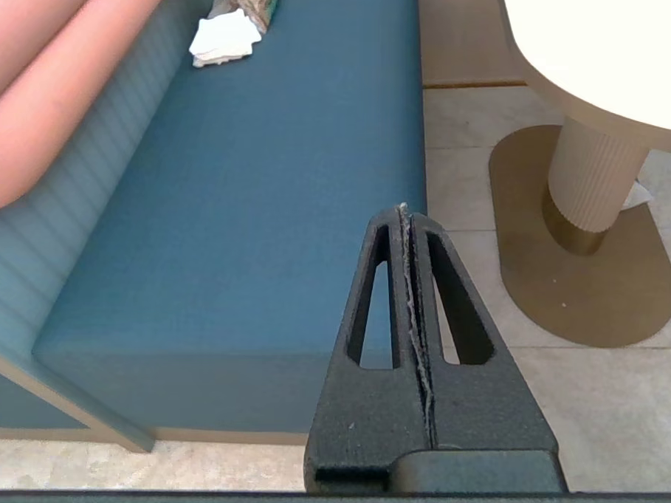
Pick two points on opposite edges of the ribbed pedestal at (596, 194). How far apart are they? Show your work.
Actual span ≈ 16.3 cm
Edges: (548, 176), (622, 205)
Span in pixels = √((622 − 548)² + (205 − 176)²) = 79 px
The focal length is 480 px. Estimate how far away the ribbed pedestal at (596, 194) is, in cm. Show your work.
Depth = focal length × actual span / span in pixels = 480 × 16.3 / 79 = 99.0 cm
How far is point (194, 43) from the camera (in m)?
0.971
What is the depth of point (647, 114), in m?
0.321
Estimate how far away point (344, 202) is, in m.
0.676
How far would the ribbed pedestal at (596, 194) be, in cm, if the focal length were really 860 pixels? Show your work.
Depth = focal length × actual span / span in pixels = 860 × 16.3 / 79 = 177.4 cm
